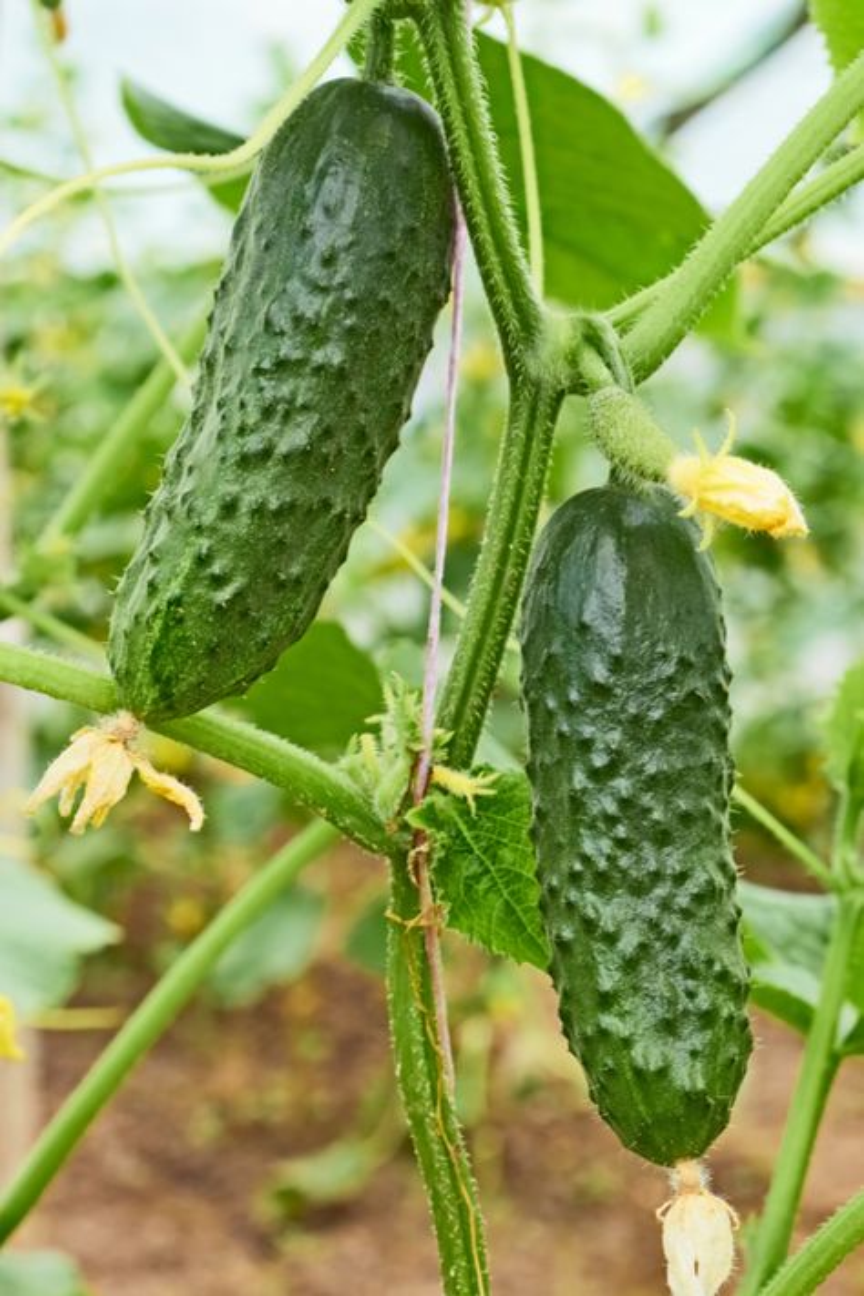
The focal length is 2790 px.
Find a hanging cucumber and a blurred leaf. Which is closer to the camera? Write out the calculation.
Hanging cucumber: at (637, 813), depth ≈ 42.6 cm
Blurred leaf: at (587, 186), depth ≈ 65.0 cm
Compare the depths: 42.6 < 65.0
Answer: hanging cucumber
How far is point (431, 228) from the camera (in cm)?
44.2
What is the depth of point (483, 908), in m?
0.472
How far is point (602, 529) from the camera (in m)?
0.440
